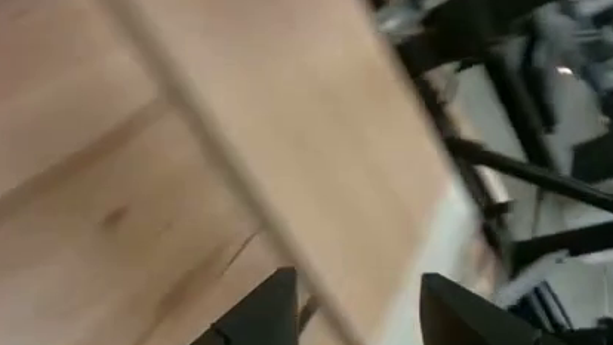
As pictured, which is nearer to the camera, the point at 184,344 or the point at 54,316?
the point at 54,316

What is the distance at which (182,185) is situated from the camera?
39.8 cm

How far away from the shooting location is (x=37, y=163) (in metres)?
0.312

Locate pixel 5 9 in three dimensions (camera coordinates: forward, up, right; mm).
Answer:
(332, 108, -201)

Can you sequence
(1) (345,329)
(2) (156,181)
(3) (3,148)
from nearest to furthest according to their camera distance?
(1) (345,329)
(3) (3,148)
(2) (156,181)

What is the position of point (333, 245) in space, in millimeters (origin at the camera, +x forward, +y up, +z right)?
(246, -38, 14)

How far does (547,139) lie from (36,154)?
1.165m

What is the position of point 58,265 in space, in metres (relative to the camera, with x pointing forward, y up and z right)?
(0.297, -0.058, -0.153)

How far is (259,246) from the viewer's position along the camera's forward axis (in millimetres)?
438

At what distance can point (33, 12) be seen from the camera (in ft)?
1.137

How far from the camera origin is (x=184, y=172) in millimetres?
405

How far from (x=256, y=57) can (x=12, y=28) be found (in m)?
0.192

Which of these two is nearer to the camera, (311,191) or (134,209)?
(311,191)

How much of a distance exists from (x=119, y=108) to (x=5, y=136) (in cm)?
9.0

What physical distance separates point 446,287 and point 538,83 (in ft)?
4.064

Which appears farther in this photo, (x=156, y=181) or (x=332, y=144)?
(x=156, y=181)

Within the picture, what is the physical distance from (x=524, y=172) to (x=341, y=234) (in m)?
0.550

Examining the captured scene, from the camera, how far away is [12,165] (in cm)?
30.0

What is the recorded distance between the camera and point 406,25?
0.776 m

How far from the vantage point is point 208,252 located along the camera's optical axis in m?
0.394

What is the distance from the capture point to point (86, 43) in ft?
1.223

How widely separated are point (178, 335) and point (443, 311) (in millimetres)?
295

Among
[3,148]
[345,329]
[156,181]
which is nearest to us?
[345,329]
